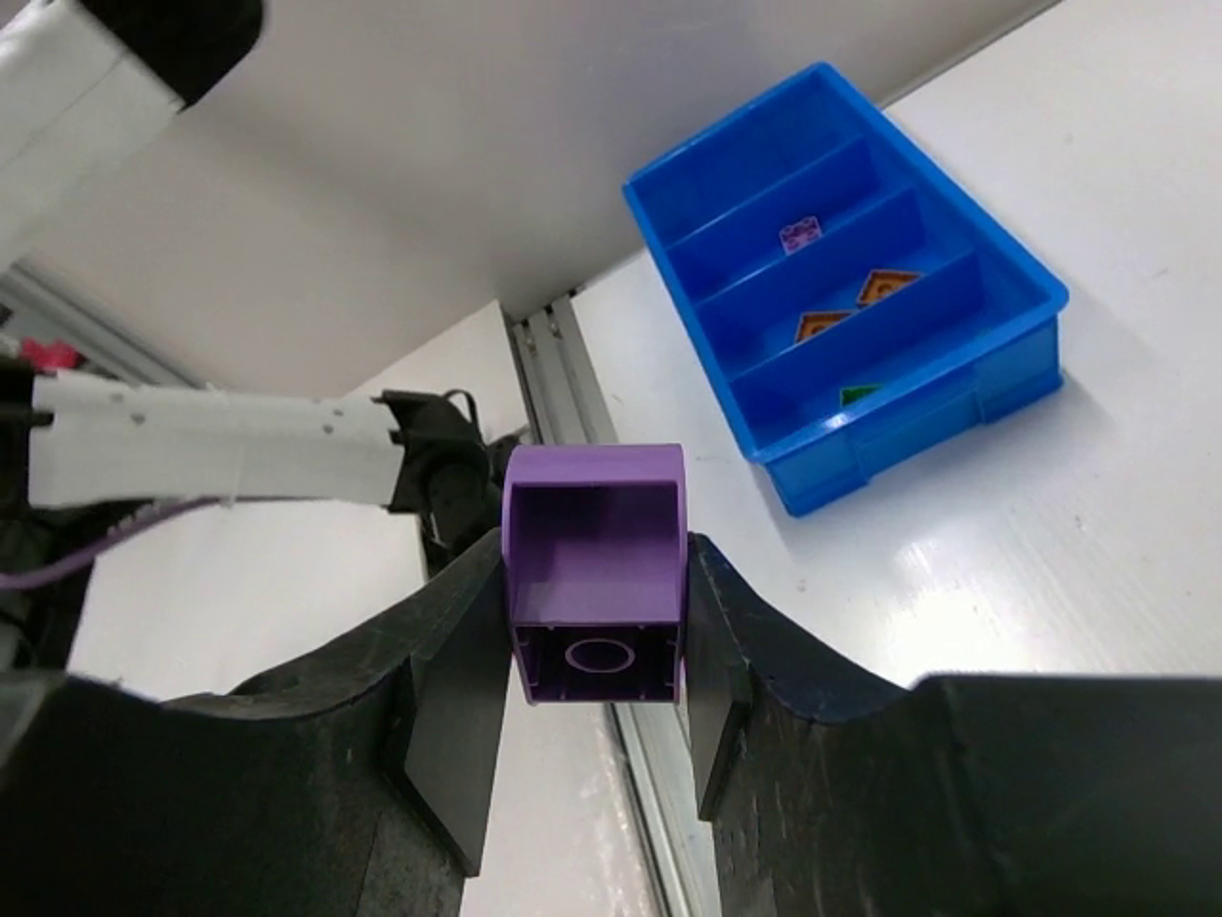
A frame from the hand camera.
If you read the photo like a line of Hebrew text, does the blue tray @ 867,182 come after or before the middle? Answer in JSON. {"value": "before"}
If the camera wanted to lean toward the blue tray @ 867,182, which way would it lean, left or right? Answer in JSON. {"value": "right"}
